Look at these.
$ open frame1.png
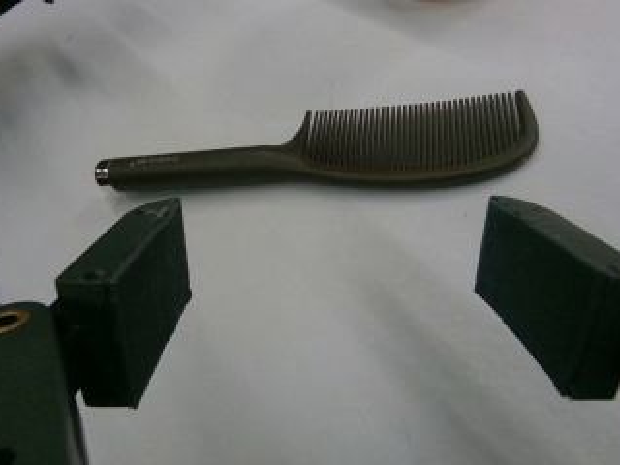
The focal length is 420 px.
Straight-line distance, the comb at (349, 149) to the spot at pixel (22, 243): 198 mm.
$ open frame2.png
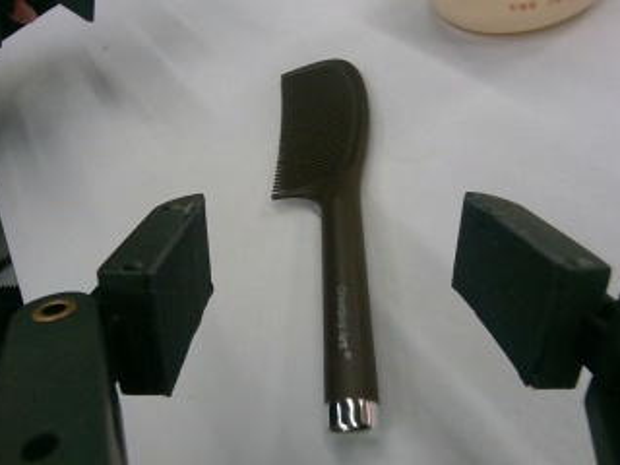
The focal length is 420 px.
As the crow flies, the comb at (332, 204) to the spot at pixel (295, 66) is 127 mm.
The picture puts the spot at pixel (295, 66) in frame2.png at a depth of 273 mm.
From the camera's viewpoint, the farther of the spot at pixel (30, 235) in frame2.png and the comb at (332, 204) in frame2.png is the spot at pixel (30, 235) in frame2.png.
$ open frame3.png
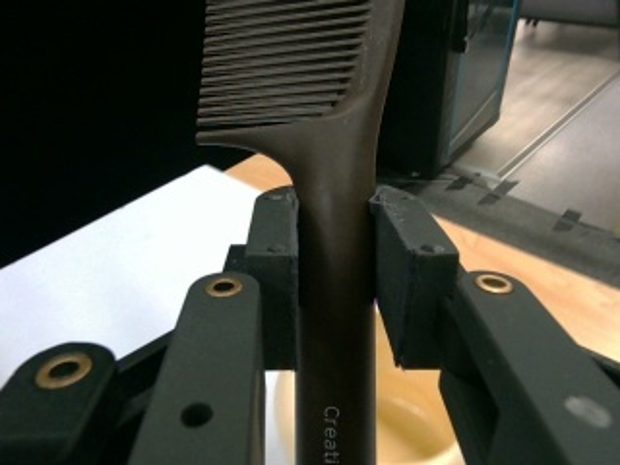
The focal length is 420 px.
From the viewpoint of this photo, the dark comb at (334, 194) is 90 mm away.
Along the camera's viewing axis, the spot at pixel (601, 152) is 1768 mm out.
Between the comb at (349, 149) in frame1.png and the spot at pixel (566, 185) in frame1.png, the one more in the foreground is the spot at pixel (566, 185) in frame1.png.
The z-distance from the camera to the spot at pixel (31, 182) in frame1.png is 274 mm.
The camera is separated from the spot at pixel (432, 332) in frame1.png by 145 mm.
